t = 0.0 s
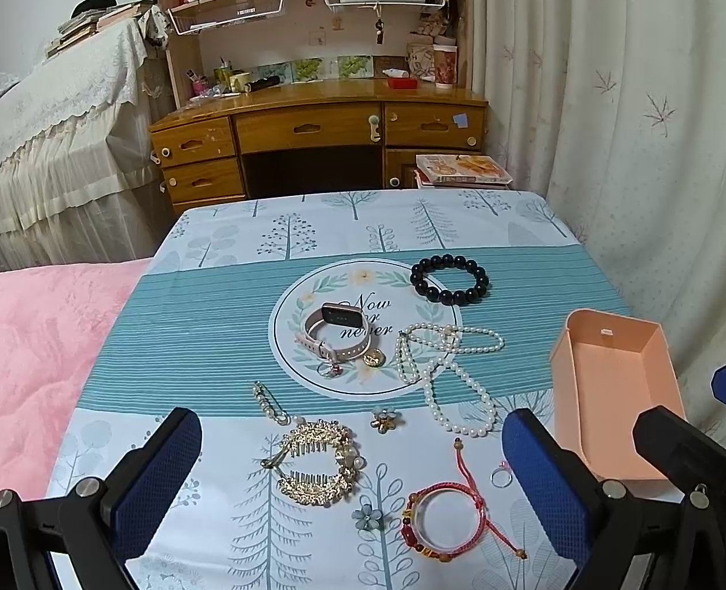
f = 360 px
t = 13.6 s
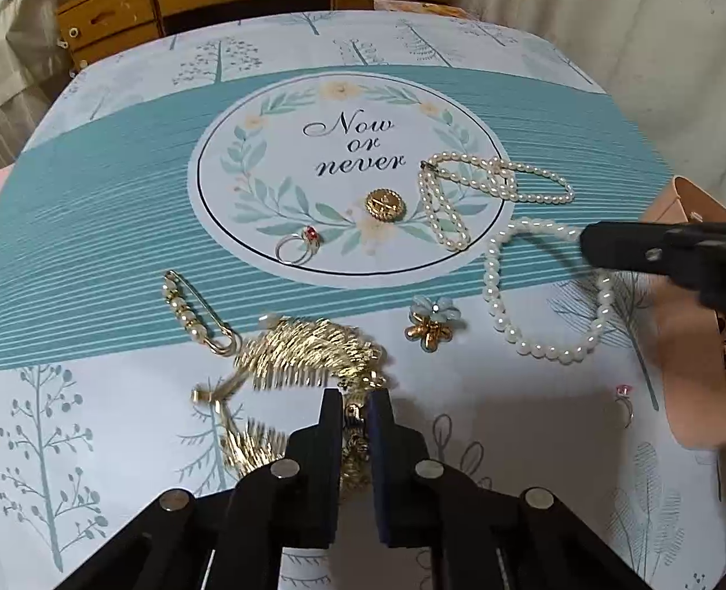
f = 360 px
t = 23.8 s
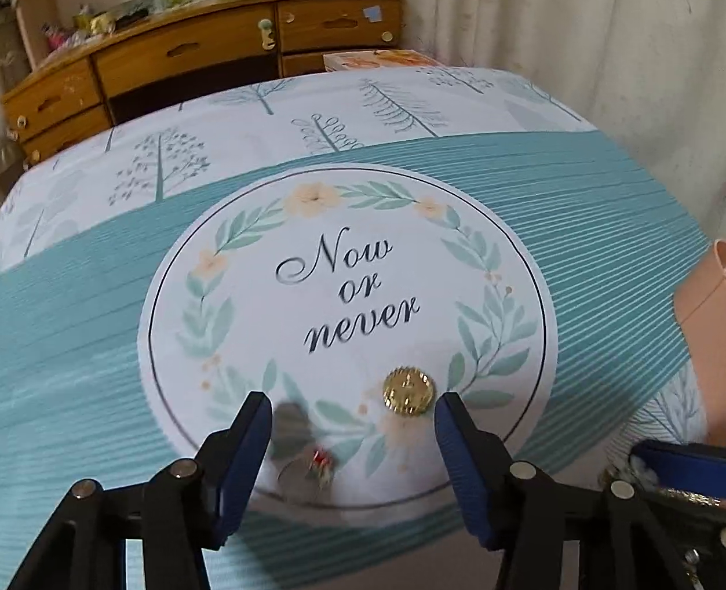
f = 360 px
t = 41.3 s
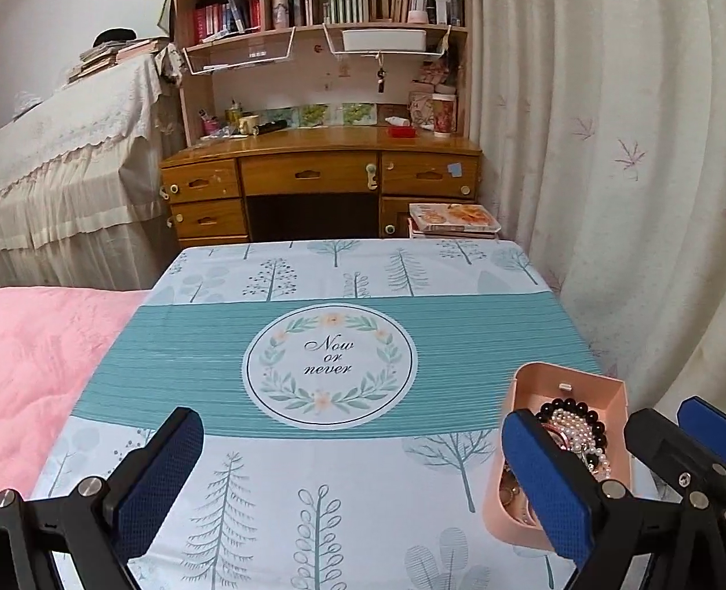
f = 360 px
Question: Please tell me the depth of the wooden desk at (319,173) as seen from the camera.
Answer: About 46.1 inches.

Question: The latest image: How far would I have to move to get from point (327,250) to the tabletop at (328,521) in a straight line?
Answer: About 18.2 inches.

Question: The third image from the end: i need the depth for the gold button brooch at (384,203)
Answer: About 7.0 inches.

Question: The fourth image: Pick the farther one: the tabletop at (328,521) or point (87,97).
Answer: Point (87,97).

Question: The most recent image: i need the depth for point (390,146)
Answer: About 43.8 inches.

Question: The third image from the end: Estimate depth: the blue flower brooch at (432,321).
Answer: About 6.0 inches.

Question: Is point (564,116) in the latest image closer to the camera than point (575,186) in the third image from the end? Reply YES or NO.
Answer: NO.

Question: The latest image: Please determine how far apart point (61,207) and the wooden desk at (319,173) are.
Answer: About 46.2 inches.

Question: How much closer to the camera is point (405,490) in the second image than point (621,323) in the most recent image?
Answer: 16.0 inches.

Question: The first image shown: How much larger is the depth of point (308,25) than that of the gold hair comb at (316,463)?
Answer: About 38.3 inches.

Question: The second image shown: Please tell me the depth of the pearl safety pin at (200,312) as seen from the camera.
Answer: About 5.8 inches.

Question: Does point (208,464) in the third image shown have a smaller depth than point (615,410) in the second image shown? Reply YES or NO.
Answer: YES.

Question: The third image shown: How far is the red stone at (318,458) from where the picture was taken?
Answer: About 4.7 inches.

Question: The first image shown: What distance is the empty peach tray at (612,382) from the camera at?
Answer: About 11.5 inches.

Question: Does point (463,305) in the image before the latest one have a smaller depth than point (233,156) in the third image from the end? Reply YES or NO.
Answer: YES.

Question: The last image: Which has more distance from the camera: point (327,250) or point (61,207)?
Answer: Point (61,207).

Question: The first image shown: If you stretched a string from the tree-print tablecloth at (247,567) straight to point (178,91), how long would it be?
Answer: About 61.9 inches.

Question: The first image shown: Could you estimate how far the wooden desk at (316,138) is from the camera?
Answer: About 43.0 inches.

